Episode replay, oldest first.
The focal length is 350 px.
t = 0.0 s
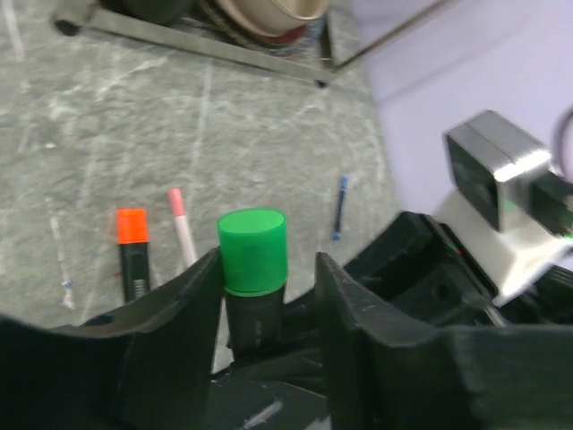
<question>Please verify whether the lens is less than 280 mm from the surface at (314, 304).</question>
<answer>Yes.</answer>
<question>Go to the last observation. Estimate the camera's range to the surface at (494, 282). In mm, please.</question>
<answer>Approximately 156 mm.</answer>
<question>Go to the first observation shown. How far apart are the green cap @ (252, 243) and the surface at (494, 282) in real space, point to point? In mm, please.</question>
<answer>Approximately 111 mm.</answer>
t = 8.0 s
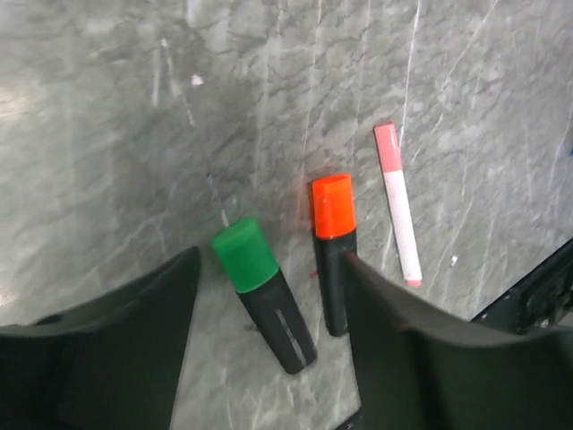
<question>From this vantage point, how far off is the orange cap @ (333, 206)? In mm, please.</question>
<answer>Approximately 199 mm.</answer>
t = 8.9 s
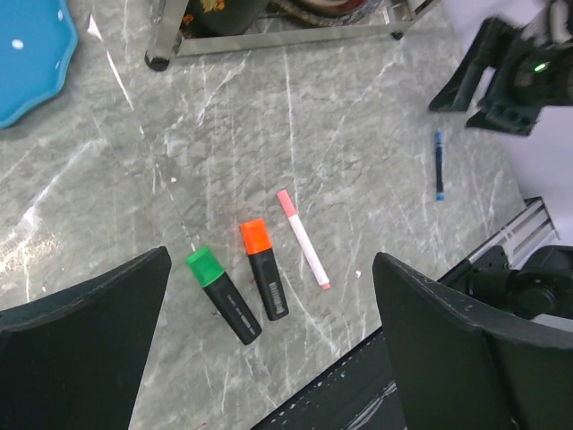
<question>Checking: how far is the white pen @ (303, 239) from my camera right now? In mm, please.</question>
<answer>Approximately 395 mm.</answer>
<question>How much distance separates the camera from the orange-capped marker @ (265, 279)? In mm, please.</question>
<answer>Approximately 359 mm.</answer>
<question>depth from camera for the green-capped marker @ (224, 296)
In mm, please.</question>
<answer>Approximately 335 mm.</answer>
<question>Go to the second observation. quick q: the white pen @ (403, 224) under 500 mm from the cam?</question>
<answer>Yes.</answer>
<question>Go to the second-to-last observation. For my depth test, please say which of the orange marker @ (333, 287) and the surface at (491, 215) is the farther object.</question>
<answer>The surface at (491, 215).</answer>
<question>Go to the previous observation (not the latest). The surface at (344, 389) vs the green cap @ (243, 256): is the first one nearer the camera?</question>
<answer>No.</answer>
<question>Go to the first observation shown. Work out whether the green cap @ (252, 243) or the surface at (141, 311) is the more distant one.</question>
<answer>The green cap @ (252, 243).</answer>
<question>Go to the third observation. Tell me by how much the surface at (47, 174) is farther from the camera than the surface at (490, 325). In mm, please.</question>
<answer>Approximately 221 mm.</answer>
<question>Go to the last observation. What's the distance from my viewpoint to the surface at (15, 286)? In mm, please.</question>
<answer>Approximately 272 mm.</answer>
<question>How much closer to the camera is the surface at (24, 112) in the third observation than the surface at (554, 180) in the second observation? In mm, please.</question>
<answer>76 mm.</answer>
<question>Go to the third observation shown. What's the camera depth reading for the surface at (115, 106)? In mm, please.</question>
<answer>Approximately 330 mm.</answer>
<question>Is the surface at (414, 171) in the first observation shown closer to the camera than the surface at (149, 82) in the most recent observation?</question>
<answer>No.</answer>
